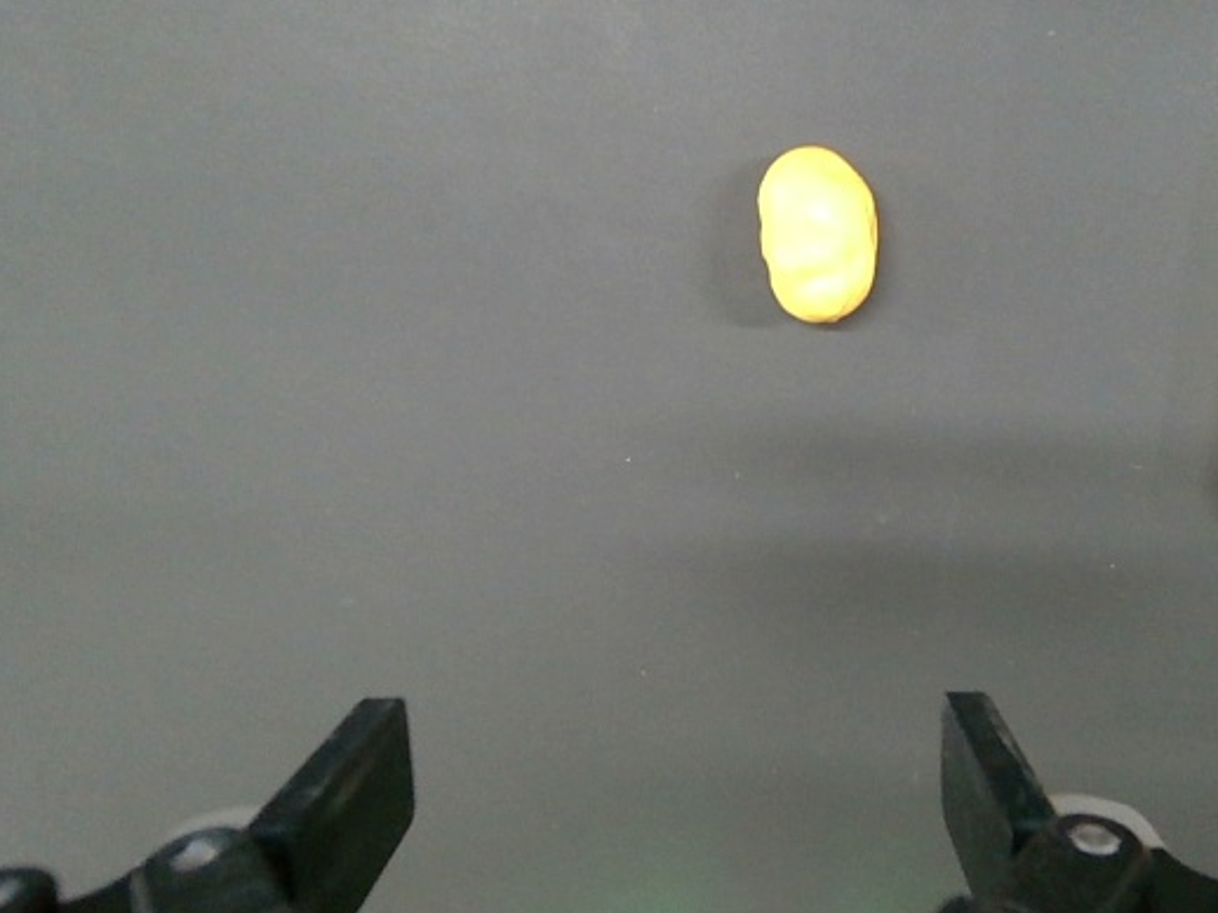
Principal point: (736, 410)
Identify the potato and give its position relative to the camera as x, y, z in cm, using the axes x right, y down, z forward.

(4.3, -9.1, 47.1)

